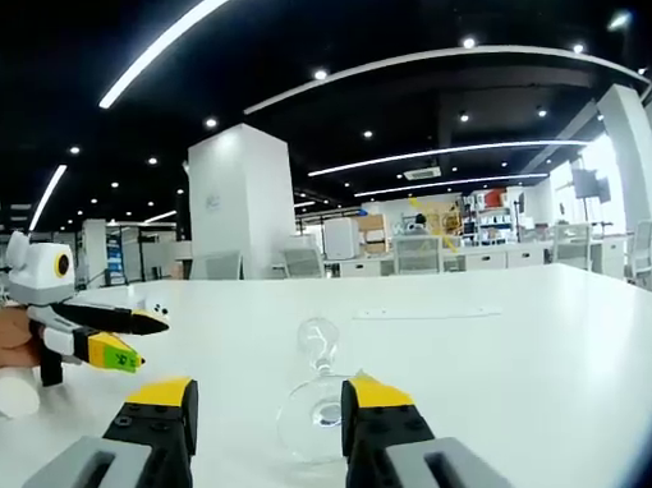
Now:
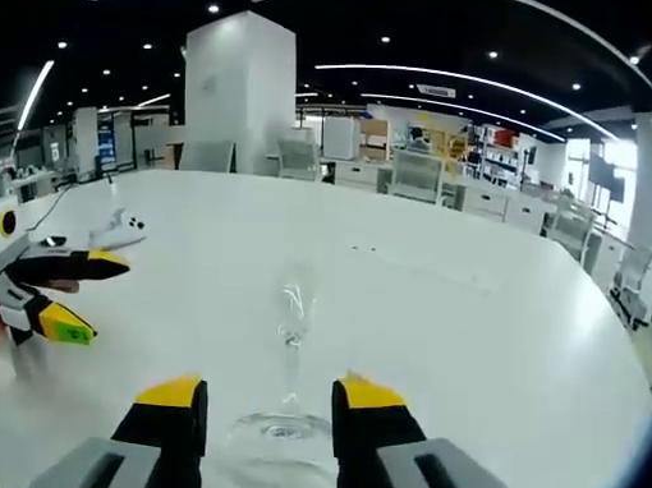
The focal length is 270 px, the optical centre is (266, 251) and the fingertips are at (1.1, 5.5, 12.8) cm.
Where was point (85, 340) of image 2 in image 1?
[131, 367]
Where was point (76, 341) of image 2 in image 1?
[122, 368]
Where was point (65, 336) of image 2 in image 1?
[112, 362]
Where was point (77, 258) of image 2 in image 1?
[120, 313]
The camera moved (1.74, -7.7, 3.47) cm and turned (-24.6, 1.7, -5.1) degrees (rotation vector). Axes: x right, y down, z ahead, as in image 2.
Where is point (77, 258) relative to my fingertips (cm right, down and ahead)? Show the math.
Same point in image 1: (120, 313)
Lens distortion: significant, but it mostly cancels in the depth
Corrected for the turn = (120, 313) rotated by (24.6, -1.7, 5.1) degrees = (109, 181)
Parallax in y = 181 - 258 = -77 px
Pixels from centre = 181 - 251 = -70 px
Depth = (focal length × move down - pixels from centre × move ahead) / parallax = (270 × (-7.7) - (-70) × 3.47) / (-77) = (-2079 - (-242.9)) / (-77) = -1836.1 / (-77) = 23.8 cm
Right of the camera ≈ -20.3 cm
Down from the camera ≈ 0.8 cm
Offset = (right, down, depth) - fingertips = (-20.3, 0.8, 23.8) - (1.1, 5.5, 12.8) = (-21.4, -4.7, 11.0) cm
Between the fingers? no
